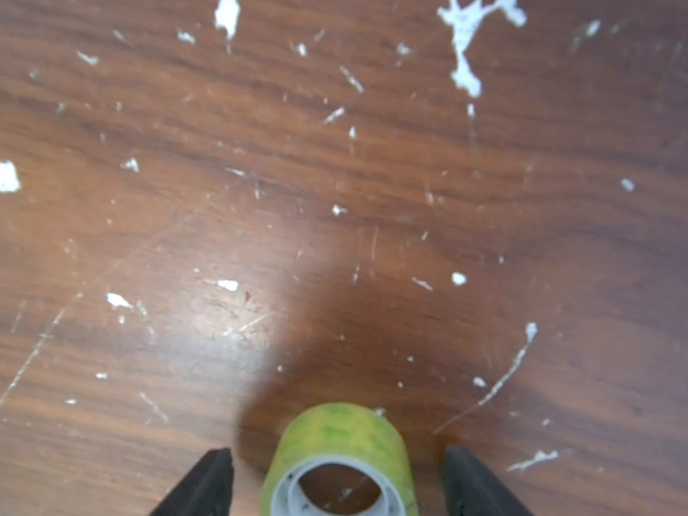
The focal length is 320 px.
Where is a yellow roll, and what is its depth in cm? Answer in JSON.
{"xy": [339, 434], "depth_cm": 8.9}
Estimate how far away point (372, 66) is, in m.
0.083
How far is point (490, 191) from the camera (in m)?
0.084
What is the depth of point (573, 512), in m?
0.099
